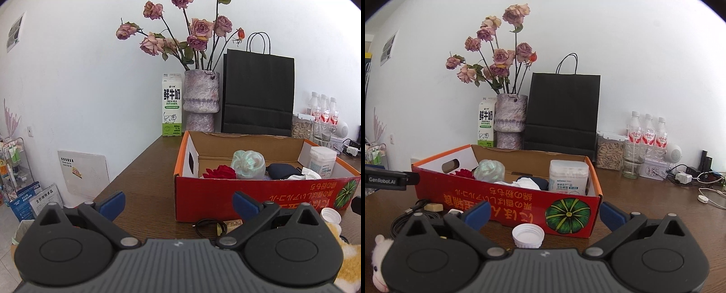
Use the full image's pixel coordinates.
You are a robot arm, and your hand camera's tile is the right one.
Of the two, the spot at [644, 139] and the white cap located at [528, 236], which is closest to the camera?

The white cap located at [528, 236]

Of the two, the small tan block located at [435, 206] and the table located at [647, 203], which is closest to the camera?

The small tan block

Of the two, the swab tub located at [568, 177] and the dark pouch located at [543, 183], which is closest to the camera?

The swab tub

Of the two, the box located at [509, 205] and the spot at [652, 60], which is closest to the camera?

The box located at [509, 205]

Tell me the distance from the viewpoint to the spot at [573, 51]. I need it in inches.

23.0 inches

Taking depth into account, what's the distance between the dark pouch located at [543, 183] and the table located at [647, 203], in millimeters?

244 millimeters

